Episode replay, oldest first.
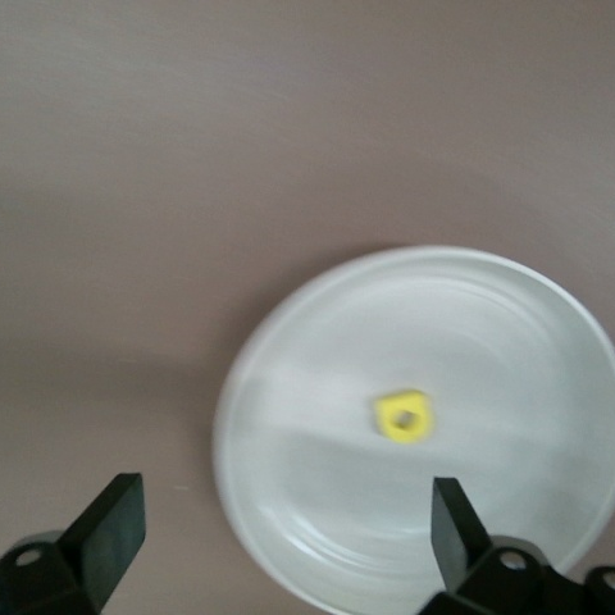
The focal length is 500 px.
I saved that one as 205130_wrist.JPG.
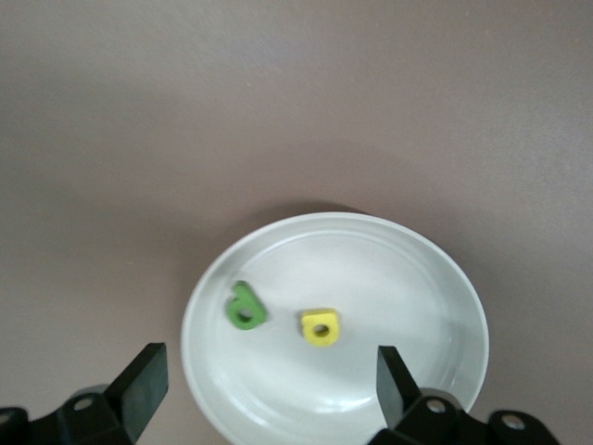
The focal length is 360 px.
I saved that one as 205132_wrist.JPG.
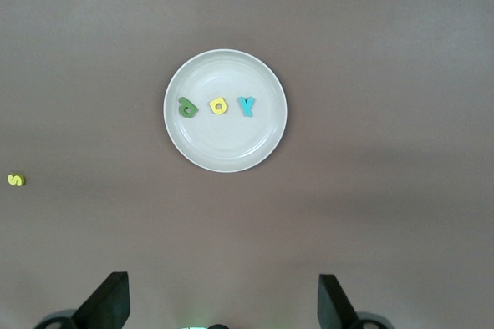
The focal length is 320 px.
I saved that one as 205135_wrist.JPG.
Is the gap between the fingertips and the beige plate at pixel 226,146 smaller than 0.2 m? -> No
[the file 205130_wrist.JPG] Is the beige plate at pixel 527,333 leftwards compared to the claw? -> No
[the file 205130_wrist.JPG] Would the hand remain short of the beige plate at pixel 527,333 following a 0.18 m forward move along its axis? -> No
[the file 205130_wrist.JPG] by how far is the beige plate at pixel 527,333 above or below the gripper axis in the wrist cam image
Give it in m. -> up 0.039
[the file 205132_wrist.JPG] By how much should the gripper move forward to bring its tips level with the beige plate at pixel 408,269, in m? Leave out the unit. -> 0.070
